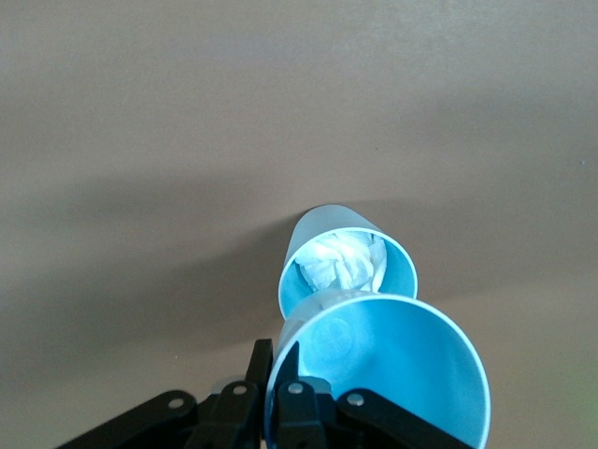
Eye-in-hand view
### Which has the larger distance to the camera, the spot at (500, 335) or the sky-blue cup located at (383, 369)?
spot at (500, 335)

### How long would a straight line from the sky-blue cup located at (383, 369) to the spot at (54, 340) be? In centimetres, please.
25.4

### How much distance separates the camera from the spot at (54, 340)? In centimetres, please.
28.0

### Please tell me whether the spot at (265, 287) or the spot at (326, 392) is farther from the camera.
spot at (265, 287)

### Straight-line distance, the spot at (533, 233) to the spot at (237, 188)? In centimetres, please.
22.5

